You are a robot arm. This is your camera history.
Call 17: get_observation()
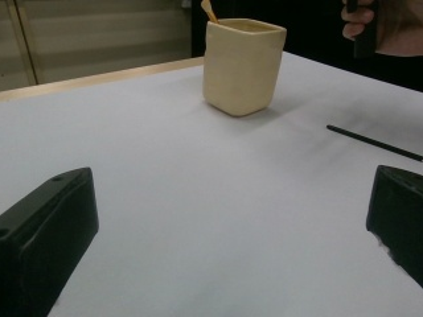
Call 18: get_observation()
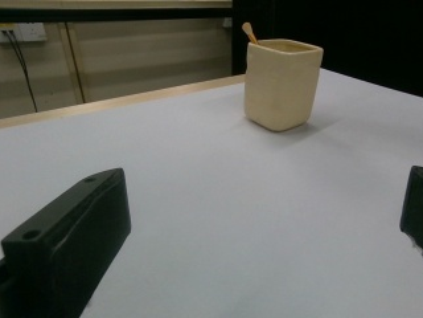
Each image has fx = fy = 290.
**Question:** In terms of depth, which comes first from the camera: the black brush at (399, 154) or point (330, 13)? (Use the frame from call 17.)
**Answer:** black brush at (399, 154)

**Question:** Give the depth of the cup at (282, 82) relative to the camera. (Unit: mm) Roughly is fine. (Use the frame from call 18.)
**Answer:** 359

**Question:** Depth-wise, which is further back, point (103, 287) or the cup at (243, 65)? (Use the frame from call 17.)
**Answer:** cup at (243, 65)

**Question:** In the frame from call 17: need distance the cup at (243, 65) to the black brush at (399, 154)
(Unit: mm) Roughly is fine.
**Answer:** 217

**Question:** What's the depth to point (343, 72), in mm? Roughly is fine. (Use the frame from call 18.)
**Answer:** 1146

